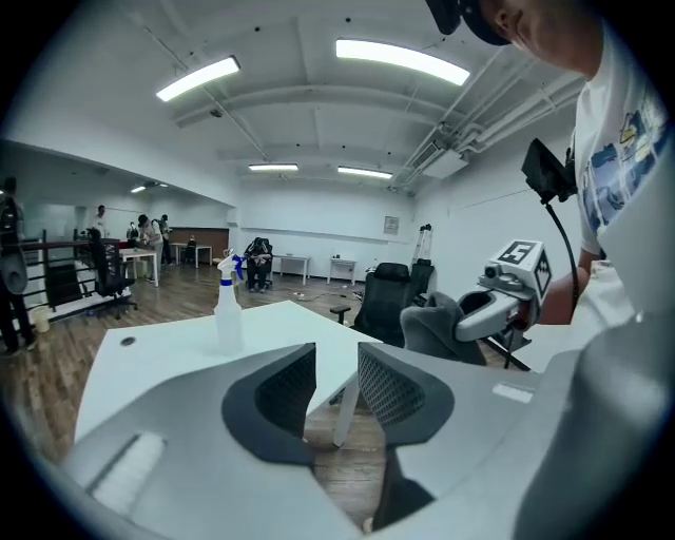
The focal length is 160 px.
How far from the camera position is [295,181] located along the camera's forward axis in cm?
437.5

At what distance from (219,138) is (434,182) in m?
5.20

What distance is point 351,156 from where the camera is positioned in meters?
3.25

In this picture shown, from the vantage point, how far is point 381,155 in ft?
10.39

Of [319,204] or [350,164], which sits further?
[319,204]

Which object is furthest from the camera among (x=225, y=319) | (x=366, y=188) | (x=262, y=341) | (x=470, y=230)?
(x=366, y=188)

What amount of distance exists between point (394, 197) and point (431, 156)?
2.29 m

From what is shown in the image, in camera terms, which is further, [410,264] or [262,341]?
[410,264]

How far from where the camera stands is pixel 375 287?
1454mm

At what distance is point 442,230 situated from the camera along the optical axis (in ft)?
9.97

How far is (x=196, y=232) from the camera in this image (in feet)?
14.79

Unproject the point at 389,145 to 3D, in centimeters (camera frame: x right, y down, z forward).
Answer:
(111.0, -253.5, 274.2)

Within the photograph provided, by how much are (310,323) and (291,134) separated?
3.74m

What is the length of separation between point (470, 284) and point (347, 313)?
7.089 ft

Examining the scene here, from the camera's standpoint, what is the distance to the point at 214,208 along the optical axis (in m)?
4.36

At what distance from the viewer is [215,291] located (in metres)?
2.69

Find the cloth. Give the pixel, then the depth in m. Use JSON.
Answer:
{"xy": [431, 327], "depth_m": 0.162}

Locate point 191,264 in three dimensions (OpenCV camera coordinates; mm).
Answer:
(-4933, -77, 4302)
